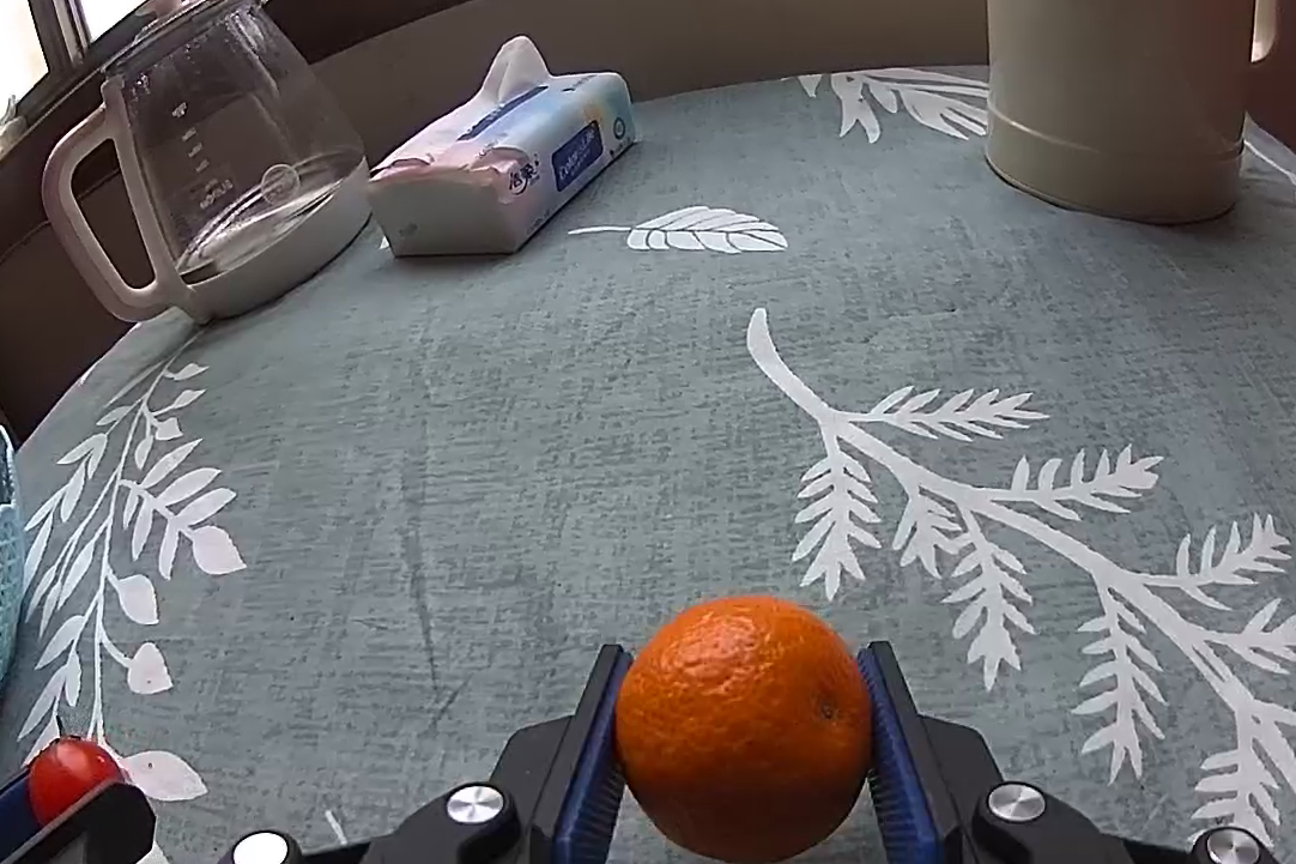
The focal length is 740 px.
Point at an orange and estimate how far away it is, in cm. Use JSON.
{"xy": [742, 720], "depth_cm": 9.1}
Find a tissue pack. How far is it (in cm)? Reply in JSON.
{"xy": [489, 168], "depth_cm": 29.5}
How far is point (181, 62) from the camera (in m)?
0.275
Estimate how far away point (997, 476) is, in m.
0.177
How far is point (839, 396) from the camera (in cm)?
20.6
